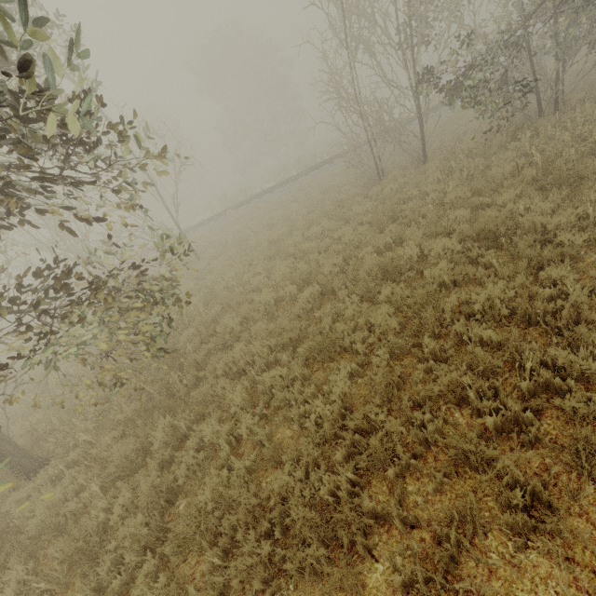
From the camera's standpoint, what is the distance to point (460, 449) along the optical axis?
3123 mm

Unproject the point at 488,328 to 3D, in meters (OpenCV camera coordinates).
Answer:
(2.88, 0.46, 4.51)

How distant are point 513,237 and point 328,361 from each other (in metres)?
4.49

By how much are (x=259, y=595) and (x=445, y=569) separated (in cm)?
198

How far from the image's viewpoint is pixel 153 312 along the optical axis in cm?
1209

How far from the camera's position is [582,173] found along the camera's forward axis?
21.2ft

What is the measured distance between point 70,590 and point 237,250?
10678 mm

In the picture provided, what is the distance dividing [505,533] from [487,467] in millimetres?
561

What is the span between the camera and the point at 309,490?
370 centimetres

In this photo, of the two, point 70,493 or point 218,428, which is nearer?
point 218,428

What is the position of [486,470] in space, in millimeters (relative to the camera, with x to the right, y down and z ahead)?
(2010, 1841, 3176)

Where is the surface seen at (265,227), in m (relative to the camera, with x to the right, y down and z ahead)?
(-1.72, -3.77, 15.97)

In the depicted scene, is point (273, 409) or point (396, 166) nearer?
point (273, 409)

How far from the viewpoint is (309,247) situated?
10.0m

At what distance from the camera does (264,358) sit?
21.9 ft

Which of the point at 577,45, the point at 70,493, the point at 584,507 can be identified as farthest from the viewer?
the point at 577,45

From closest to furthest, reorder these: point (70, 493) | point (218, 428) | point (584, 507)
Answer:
point (584, 507)
point (218, 428)
point (70, 493)

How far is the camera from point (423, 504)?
10.4 feet

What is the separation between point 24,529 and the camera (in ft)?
17.4

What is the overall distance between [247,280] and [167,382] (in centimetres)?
458

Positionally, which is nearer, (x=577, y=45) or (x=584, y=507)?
(x=584, y=507)

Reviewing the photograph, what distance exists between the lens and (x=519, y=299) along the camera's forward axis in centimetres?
438
